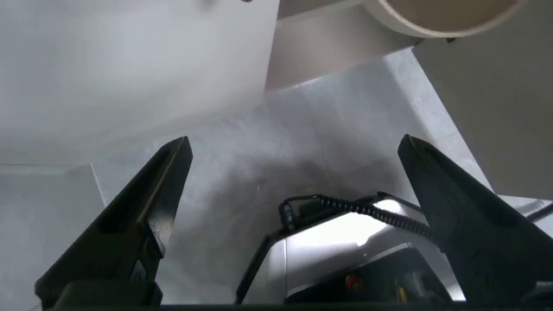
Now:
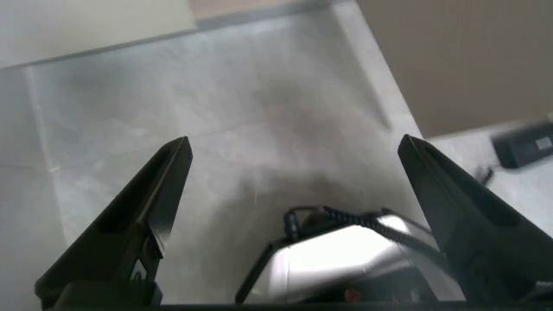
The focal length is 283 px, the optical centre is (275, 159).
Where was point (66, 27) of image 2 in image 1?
[153, 131]
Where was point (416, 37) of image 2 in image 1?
[494, 107]
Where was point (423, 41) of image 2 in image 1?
[503, 113]
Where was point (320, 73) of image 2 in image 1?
[378, 126]
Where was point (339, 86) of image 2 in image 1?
[397, 137]
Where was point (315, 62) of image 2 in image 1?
[373, 116]
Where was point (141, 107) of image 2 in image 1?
[211, 181]
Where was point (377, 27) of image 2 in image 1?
[442, 87]
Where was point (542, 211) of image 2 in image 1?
out of view
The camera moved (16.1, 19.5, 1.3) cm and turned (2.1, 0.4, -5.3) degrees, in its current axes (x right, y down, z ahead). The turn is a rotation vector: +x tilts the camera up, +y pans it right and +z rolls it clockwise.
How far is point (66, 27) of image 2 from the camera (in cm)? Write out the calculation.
Match in image 1: (153, 131)
Lens distortion: small
Without the rotation = (153, 131) rotated by (-2.1, -0.4, 5.3) degrees = (154, 130)
Shift in y = 130 - 27 = 103 px
Pixels from centre = 130 - 159 = -29 px
Depth = (focal length * move down - pixels from centre * move ahead) / shift = (283 * 19.5 - (-29) * 1.3) / 103 = (5518.5 - (-37.7)) / 103 = 5556.2 / 103 = 53.9 cm
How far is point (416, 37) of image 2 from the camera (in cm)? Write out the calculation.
Match in image 1: (494, 107)
Lens distortion: small
Without the rotation = (494, 107) rotated by (-2.1, -0.4, 5.3) degrees = (493, 138)
Shift in y = 138 - 37 = 101 px
Pixels from centre = 138 - 159 = -21 px
Depth = (focal length * move down - pixels from centre * move ahead) / shift = (283 * 19.5 - (-21) * 1.3) / 101 = (5518.5 - (-27.3)) / 101 = 5545.8 / 101 = 54.9 cm
